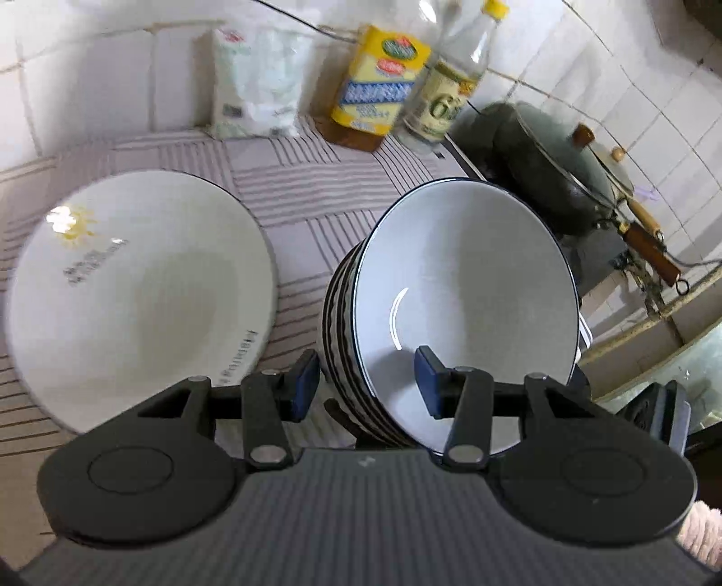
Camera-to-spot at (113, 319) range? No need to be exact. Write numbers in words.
nineteen centimetres
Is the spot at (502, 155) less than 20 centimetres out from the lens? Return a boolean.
false
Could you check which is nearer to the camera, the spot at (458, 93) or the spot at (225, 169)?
the spot at (225, 169)
